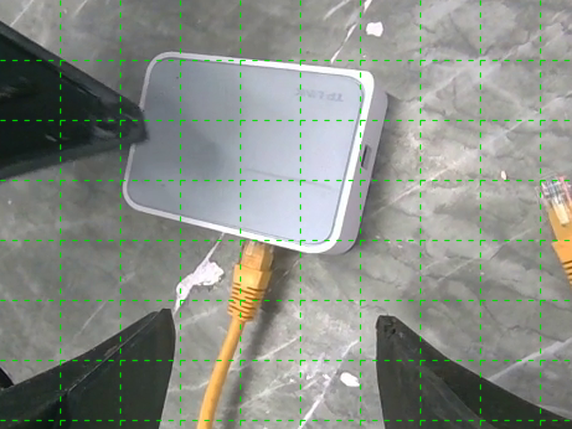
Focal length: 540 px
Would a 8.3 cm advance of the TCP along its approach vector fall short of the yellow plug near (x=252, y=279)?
No.
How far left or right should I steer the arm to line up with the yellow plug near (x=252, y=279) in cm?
Left 1.0 cm.
